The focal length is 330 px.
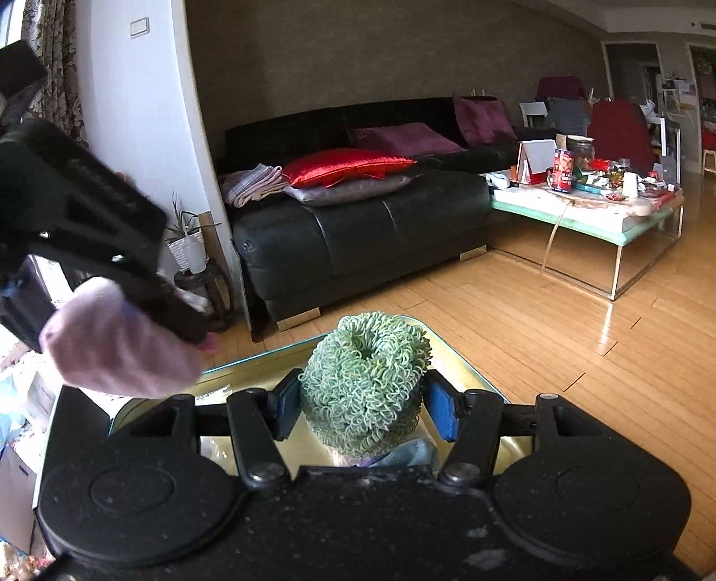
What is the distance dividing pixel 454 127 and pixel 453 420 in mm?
2910

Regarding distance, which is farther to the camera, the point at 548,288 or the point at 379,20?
the point at 379,20

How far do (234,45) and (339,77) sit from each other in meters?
0.85

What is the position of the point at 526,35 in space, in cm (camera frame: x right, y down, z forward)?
(184.8, -302.7, 264.6)

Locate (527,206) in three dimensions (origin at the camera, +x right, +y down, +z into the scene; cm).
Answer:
(60.5, -33.6, 112.4)

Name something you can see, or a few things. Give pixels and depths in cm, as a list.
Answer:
- green loopy scrunchie [364,380]: 11.0 cm
- black leather sofa [358,223]: 105.4 cm
- wooden floor [559,339]: 81.3 cm
- cluttered coffee counter [590,210]: 87.4 cm

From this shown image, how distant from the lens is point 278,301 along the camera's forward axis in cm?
106.0

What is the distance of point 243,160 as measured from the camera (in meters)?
2.00

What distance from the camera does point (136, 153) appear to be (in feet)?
3.13

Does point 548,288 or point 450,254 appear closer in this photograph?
point 548,288

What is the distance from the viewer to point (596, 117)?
212.1cm

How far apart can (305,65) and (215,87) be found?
683 millimetres

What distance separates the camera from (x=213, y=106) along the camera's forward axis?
1.86m

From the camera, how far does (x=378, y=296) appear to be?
3.959 feet

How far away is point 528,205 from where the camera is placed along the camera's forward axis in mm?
1118

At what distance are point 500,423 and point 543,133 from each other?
10.759ft

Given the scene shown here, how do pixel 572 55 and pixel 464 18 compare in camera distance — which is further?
pixel 572 55

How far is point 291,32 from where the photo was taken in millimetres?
1877
